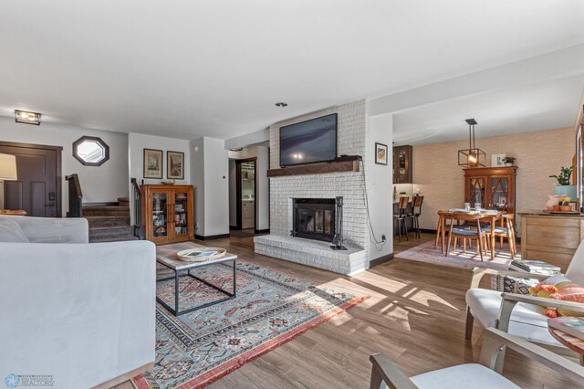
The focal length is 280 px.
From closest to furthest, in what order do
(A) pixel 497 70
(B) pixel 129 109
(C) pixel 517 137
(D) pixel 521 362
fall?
(D) pixel 521 362 → (A) pixel 497 70 → (B) pixel 129 109 → (C) pixel 517 137

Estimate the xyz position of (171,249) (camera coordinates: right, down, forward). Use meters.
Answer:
(-1.35, 0.62, 3.14)

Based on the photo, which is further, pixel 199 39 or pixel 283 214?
pixel 283 214

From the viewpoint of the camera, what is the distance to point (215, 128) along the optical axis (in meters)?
5.57

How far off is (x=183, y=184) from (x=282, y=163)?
112 inches

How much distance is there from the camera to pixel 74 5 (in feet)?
6.35

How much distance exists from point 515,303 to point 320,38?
7.45 ft

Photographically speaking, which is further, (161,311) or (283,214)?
(283,214)

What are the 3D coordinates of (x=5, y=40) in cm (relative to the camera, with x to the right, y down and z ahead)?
(-237, -128, 234)

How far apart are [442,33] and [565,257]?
278cm

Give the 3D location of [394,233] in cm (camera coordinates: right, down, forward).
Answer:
(245, 93, 672)

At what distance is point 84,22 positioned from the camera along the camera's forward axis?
6.95 feet

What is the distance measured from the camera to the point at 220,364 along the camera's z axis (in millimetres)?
1768

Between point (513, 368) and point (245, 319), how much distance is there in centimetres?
188

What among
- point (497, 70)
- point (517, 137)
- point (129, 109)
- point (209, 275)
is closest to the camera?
point (497, 70)

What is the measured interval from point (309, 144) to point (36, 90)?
3.64 meters

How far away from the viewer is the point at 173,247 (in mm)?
3297

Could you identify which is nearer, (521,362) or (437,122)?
(521,362)

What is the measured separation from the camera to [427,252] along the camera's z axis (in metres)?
4.97

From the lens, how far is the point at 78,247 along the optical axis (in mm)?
1421

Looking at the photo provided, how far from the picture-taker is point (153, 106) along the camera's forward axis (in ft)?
13.6

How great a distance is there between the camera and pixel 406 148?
7.47 metres

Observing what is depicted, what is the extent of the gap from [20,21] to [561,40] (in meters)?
4.31
